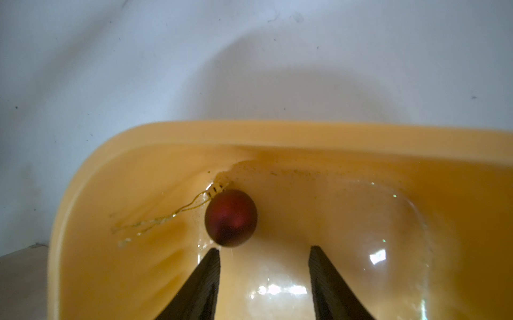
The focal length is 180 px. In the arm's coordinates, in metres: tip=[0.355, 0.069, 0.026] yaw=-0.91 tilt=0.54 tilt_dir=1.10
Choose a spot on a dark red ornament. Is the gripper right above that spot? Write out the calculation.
Dark red ornament: pixel (230, 214)
Where the gripper would land: (267, 246)
Offset right in the image ≈ -0.017 m
Offset up in the image ≈ 0.021 m
Image right, in the arm's axes = (cos(yaw), sin(yaw)) = (cos(-0.91), sin(-0.91)) = (0.614, -0.790)
Image up, in the arm's axes = (-sin(yaw), cos(yaw)) = (0.790, 0.614)
Move = offset right × image right + offset up × image up = -0.017 × (0.614, -0.790) + 0.021 × (0.790, 0.614) = (0.006, 0.026) m
Goal = tip + move = (0.355, 0.069) + (0.006, 0.026) = (0.361, 0.095) m
Length of the move = √(0.006² + 0.026²) = 0.027 m
Lined up (within 0.02 m)? 0.027 ≥ 0.02, so no
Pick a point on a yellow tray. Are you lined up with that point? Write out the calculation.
Yellow tray: pixel (399, 197)
Where the gripper would land: (267, 246)
Offset right in the image ≈ 0.069 m
Offset up in the image ≈ 0.031 m
Image right, in the arm's axes = (cos(yaw), sin(yaw)) = (cos(-0.91), sin(-0.91)) = (0.614, -0.790)
Image up, in the arm's axes = (-sin(yaw), cos(yaw)) = (0.790, 0.614)
Move = offset right × image right + offset up × image up = 0.069 × (0.614, -0.790) + 0.031 × (0.790, 0.614) = (0.067, -0.035) m
Goal = tip + move = (0.355, 0.069) + (0.067, -0.035) = (0.422, 0.034) m
Length of the move = √(0.067² + (-0.035)²) = 0.076 m
Lined up (within 0.02 m)? 0.076 ≥ 0.02, so no
